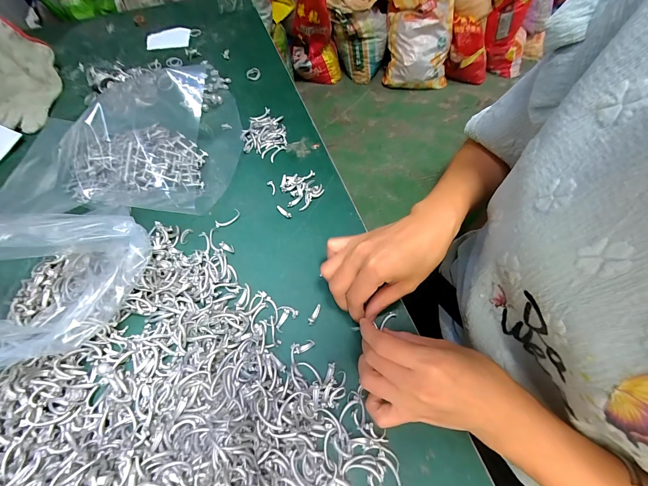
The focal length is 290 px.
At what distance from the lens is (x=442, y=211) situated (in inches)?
10.62

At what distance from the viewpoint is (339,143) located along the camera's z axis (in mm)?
1428

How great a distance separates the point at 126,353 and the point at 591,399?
14.11 inches

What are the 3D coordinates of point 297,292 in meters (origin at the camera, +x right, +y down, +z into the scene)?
(-0.028, 0.052, 0.300)

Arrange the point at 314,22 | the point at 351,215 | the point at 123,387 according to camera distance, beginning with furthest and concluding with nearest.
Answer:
the point at 314,22, the point at 351,215, the point at 123,387

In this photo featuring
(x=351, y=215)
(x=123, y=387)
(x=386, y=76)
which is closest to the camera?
(x=123, y=387)

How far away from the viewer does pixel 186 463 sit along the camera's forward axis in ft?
0.72

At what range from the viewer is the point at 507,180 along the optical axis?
241mm

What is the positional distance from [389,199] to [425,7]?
3.118ft

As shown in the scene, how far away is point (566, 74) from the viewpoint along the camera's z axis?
0.670 ft

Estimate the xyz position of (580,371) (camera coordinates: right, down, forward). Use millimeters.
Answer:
(158, 79, 176)

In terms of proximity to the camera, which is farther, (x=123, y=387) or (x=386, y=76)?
(x=386, y=76)

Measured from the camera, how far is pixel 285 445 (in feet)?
0.77

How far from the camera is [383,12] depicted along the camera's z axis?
5.061 feet

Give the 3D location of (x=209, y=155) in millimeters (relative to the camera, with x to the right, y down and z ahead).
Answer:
(-154, -118, 385)

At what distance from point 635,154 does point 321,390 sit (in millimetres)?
267

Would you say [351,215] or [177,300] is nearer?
[177,300]

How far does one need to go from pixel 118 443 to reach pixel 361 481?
0.20 metres

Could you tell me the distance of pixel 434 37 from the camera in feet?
4.78

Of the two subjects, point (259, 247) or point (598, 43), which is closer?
point (598, 43)

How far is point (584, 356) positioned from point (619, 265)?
5.8cm

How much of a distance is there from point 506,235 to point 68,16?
166.5 centimetres

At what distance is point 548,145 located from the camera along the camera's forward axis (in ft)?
0.65
